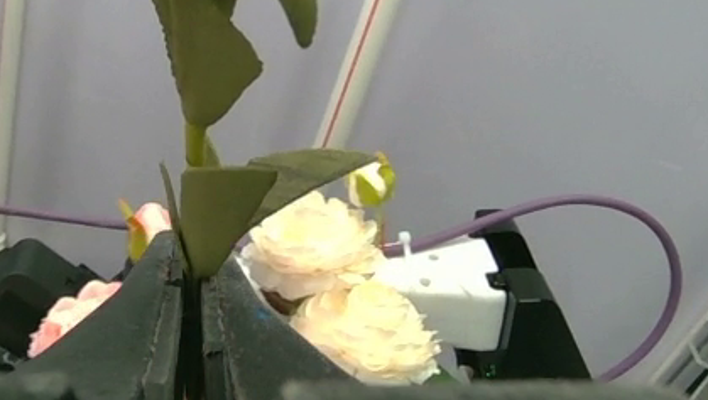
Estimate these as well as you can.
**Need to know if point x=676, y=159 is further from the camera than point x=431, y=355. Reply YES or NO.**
YES

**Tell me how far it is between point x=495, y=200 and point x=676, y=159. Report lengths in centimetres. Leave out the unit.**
17

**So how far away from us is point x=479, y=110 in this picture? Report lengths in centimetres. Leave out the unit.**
77

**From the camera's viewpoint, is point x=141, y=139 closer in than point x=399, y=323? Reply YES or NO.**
NO

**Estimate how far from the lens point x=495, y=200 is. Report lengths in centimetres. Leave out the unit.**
83

